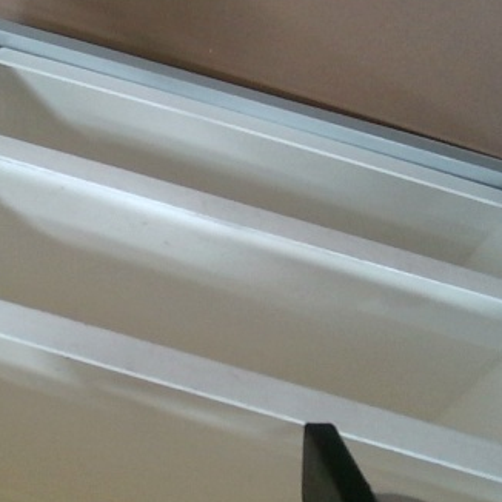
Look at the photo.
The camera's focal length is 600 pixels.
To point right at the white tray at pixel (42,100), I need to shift 0.05m left and 0.11m up.
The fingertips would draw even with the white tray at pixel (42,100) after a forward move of 0.12m.
